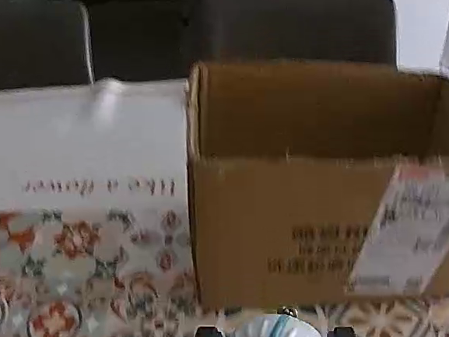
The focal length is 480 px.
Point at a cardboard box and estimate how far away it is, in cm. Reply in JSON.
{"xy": [333, 182], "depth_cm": 30.8}
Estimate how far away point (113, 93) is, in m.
0.67
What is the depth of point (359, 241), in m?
0.35
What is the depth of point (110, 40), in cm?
265.8
